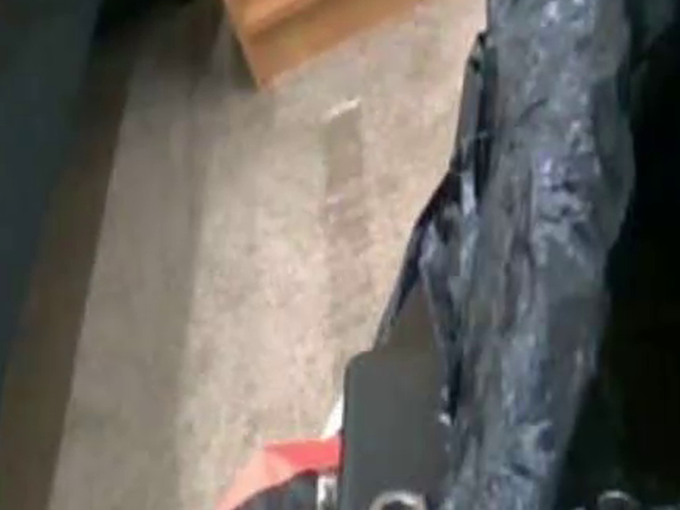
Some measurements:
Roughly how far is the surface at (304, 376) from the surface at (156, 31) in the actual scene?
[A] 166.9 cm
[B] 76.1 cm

[B]

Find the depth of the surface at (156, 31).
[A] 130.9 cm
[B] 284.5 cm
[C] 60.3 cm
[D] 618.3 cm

[A]

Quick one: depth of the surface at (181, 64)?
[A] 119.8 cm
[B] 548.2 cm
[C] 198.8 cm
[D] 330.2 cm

[A]

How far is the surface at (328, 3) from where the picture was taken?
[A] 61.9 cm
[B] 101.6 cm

[B]

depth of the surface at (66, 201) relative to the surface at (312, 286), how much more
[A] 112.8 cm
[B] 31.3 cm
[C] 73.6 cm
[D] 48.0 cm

[B]

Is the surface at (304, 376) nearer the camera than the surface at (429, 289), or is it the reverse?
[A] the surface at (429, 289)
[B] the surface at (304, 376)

[A]

